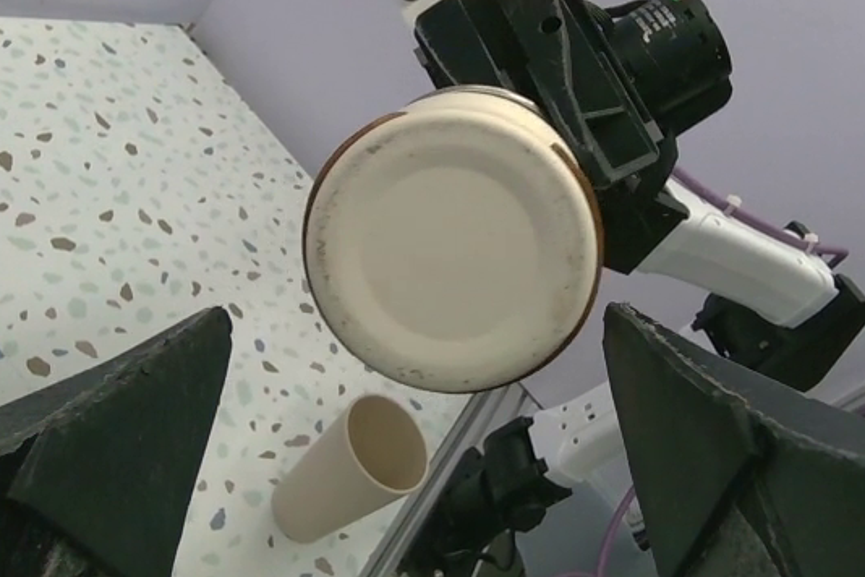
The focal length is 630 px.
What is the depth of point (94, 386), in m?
0.095
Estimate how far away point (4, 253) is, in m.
0.527
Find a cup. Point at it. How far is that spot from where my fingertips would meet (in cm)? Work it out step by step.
Where the fingertips would meet: at (417, 312), depth ≈ 14.8 cm
Cup: at (339, 482), depth ≈ 48.8 cm
Ahead = object depth - fingertip depth = 48.8 - 14.8 = 34.0 cm
Right of the fingertips ≈ -8.0 cm
Down from the fingertips ≈ 18.9 cm
Total distance = √(ahead² + right² + down²) = √(34.0² + (-8.0)² + 18.9²) = 39.7 cm
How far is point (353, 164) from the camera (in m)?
0.132
